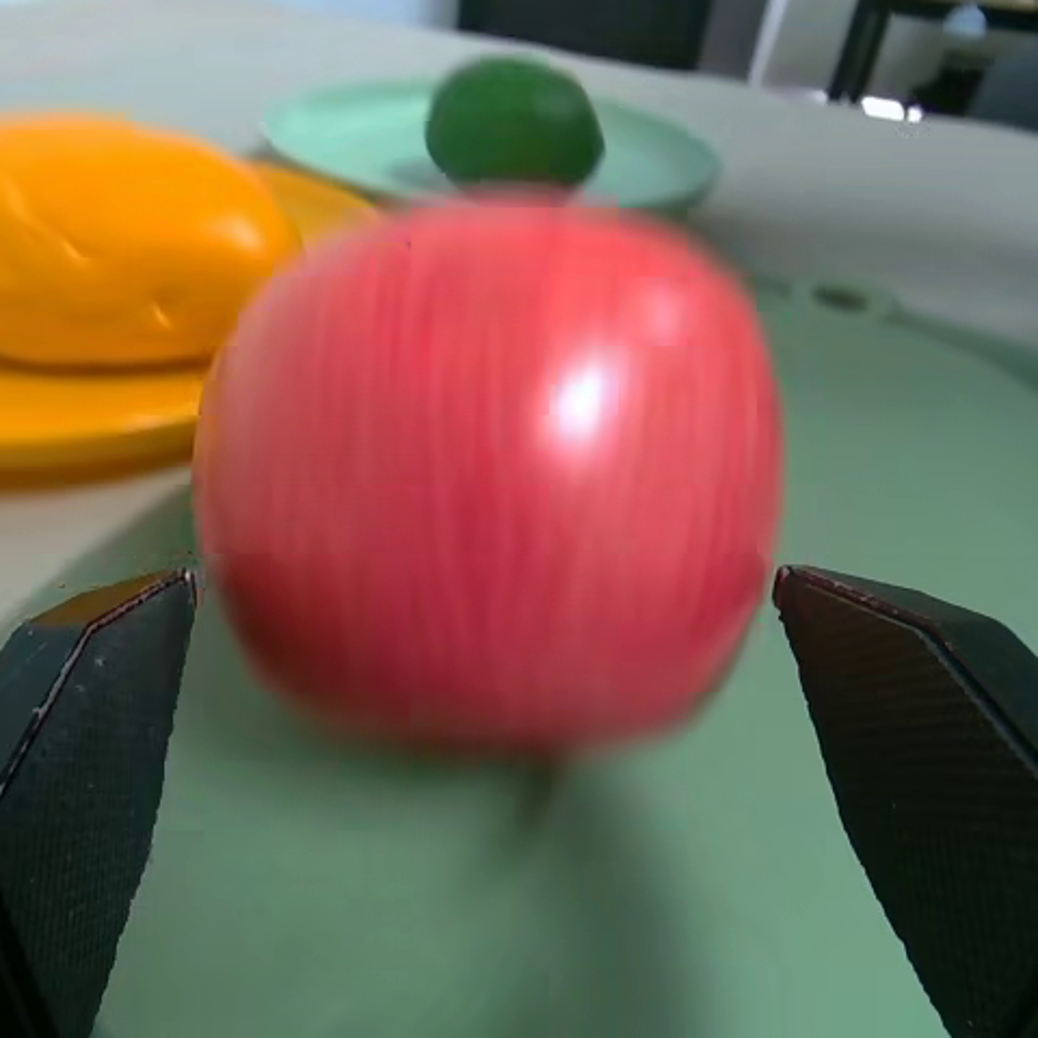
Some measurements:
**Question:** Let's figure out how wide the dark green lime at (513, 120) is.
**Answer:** Around 4.4 cm

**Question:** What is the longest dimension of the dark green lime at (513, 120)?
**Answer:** Around 6.2 cm

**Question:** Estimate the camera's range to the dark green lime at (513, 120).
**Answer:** Around 29.7 cm

